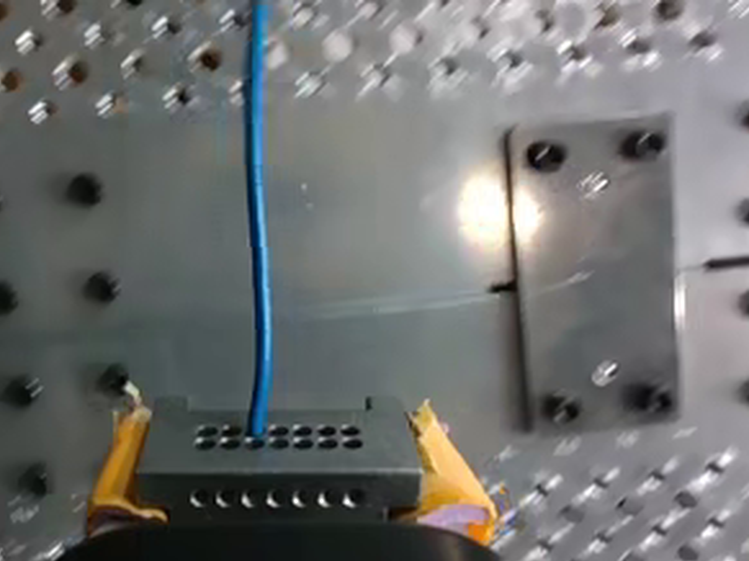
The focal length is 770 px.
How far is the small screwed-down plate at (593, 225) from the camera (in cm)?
24.3
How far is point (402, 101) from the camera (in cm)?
23.4
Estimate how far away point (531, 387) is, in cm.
24.9
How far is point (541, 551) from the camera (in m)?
0.26
